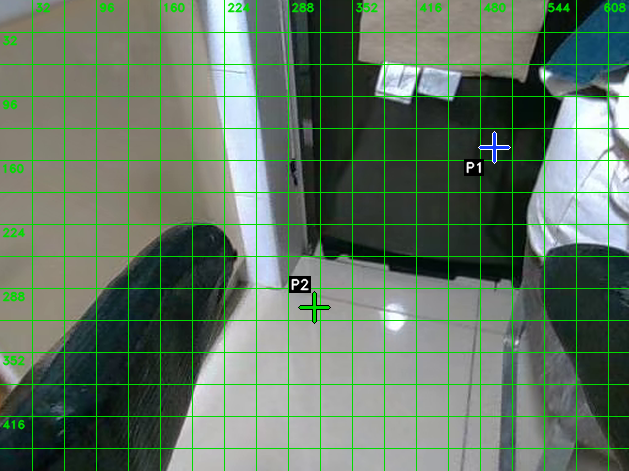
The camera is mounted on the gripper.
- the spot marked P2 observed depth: 44.8 inches.
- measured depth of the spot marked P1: 36.8 inches.
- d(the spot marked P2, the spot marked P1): 20.6 inches.
